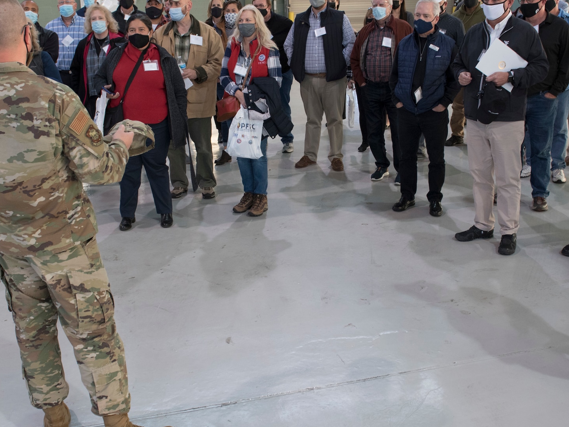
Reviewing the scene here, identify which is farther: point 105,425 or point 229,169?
point 229,169

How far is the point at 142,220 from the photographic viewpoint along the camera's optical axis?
4650mm

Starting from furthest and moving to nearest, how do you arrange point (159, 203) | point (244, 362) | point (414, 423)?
point (159, 203) → point (244, 362) → point (414, 423)

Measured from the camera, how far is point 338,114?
18.6 feet

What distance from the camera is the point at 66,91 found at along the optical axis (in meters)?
1.92

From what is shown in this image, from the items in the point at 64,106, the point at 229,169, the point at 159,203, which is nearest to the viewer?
the point at 64,106

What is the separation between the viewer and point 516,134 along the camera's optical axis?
3636mm

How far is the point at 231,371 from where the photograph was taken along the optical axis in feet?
8.76

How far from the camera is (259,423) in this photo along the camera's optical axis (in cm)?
233

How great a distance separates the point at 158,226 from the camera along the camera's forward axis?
4.52 m

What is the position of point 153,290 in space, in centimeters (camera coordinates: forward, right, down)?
(349, -79, 47)

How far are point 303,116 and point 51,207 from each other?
6607mm

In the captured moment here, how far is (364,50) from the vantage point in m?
5.12

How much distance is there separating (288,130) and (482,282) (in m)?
1.94

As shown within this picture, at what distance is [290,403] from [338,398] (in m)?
0.21

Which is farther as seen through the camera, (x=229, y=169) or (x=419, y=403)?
(x=229, y=169)

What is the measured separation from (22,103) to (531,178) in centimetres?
399

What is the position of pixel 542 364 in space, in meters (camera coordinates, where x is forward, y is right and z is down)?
(2.60, 1.20, 0.70)

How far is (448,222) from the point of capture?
4359 millimetres

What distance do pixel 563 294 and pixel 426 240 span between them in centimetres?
105

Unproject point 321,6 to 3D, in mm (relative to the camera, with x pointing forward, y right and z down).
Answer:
(5457, 361, -1996)

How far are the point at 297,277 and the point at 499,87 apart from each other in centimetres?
176
